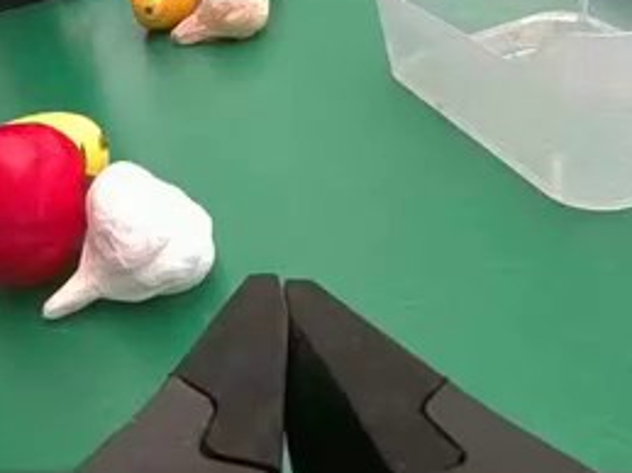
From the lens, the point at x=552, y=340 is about 11.0 inches away.
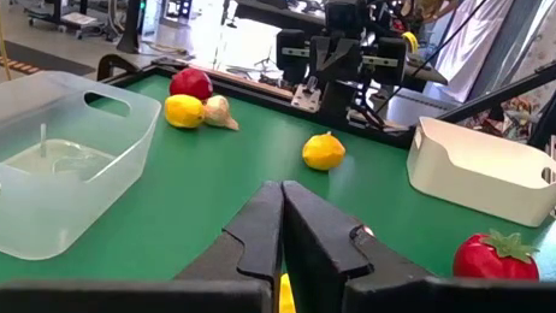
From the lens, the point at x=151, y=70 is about 29.8 inches away.
